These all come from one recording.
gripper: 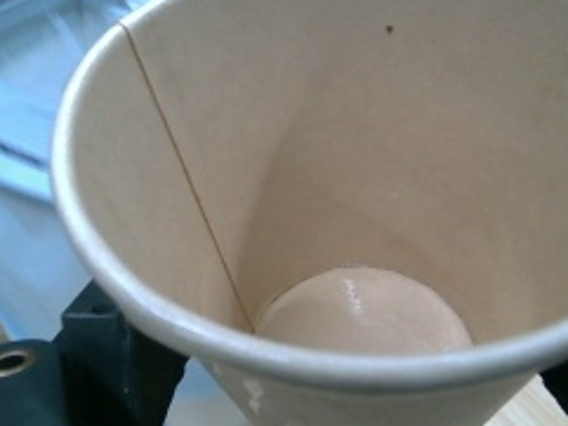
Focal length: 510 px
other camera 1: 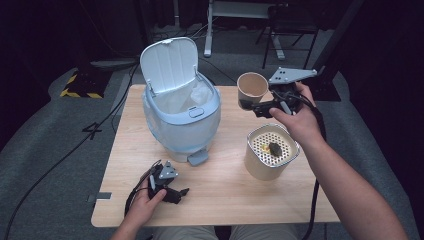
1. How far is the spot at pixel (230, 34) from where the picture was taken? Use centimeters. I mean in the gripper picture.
9.1
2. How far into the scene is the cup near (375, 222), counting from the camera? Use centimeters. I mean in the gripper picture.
15.0
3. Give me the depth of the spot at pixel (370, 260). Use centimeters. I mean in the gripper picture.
16.3
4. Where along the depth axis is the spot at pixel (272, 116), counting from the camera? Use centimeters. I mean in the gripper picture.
11.2
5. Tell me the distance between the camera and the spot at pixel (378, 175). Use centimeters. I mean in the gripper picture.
13.3
